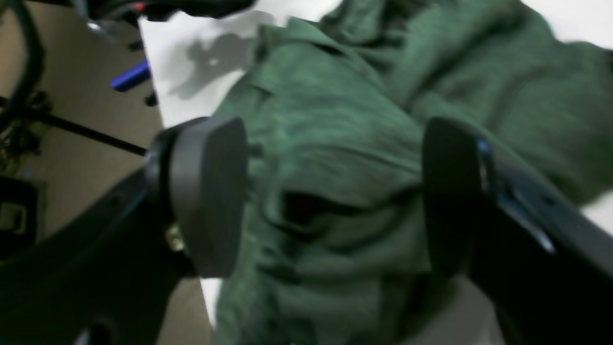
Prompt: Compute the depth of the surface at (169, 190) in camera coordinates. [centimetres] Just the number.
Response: 8.2

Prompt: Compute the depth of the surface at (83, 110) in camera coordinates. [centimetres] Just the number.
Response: 207.7

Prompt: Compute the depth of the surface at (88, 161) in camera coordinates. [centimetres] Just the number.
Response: 191.3

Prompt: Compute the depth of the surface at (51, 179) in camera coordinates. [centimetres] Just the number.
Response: 207.4

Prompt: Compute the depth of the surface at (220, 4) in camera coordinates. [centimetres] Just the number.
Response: 26.6

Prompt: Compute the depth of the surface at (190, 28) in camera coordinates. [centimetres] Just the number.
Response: 38.3

